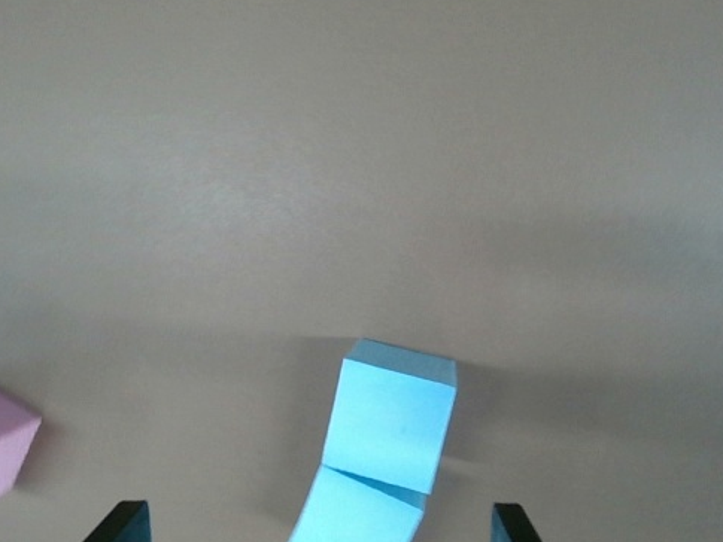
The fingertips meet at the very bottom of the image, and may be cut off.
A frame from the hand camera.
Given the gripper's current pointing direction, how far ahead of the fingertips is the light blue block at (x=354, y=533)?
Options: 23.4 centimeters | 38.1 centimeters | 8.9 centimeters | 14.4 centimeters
14.4 centimeters
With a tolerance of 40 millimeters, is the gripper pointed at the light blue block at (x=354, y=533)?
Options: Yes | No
No
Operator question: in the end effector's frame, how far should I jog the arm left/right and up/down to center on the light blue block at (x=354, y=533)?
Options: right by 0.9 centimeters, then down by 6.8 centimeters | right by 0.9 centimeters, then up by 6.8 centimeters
right by 0.9 centimeters, then down by 6.8 centimeters
